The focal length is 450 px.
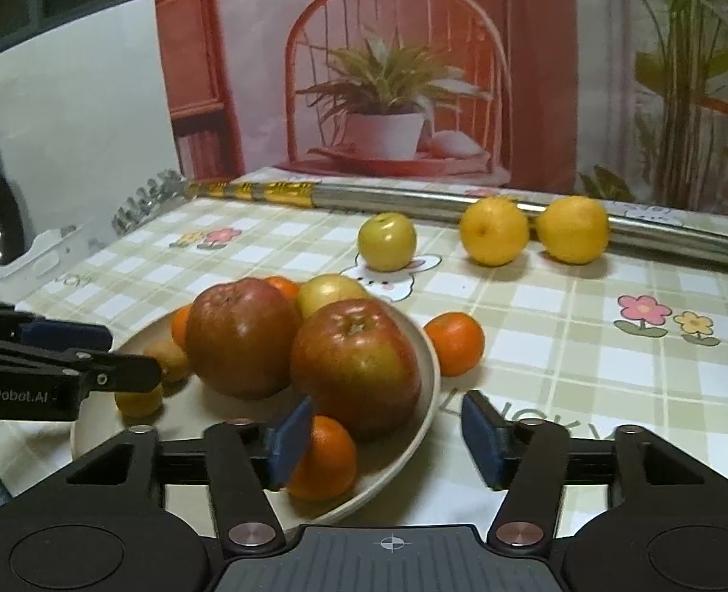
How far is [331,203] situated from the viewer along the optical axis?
50.9 centimetres

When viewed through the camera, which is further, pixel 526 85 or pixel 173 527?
pixel 526 85

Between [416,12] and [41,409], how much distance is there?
2.446ft

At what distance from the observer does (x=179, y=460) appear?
0.087 metres

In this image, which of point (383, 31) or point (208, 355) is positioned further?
point (383, 31)

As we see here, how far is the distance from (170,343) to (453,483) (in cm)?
18.0

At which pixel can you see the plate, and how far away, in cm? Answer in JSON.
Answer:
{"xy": [430, 374], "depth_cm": 21.8}

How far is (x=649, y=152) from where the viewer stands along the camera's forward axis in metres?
0.603

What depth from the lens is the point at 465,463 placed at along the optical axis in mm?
200

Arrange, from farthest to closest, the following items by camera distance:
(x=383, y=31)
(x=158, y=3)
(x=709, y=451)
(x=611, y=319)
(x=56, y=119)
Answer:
(x=56, y=119) → (x=158, y=3) → (x=383, y=31) → (x=611, y=319) → (x=709, y=451)

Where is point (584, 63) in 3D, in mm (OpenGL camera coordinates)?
(338, 363, -582)

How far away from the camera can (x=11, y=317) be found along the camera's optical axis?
19.4cm

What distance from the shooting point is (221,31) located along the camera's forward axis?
787 mm

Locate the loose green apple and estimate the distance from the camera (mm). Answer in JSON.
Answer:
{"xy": [387, 242], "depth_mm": 352}

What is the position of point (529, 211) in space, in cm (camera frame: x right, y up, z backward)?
(15.1, 7.7, -39.2)

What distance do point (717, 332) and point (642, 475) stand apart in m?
0.269

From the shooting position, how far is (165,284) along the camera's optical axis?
1.282 feet

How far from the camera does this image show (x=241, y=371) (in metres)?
0.222

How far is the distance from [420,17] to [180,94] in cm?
56.8
